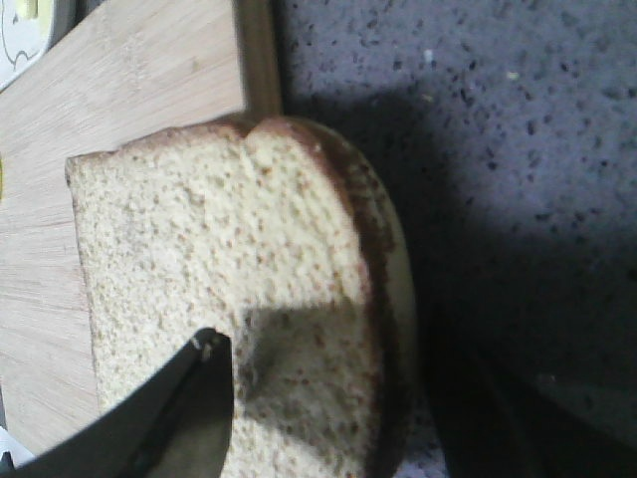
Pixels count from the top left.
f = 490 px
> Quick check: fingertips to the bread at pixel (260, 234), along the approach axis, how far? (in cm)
1.7 cm
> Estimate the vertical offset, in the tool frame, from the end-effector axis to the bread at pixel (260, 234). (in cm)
2.6 cm up
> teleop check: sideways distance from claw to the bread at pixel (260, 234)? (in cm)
1.7 cm to the left
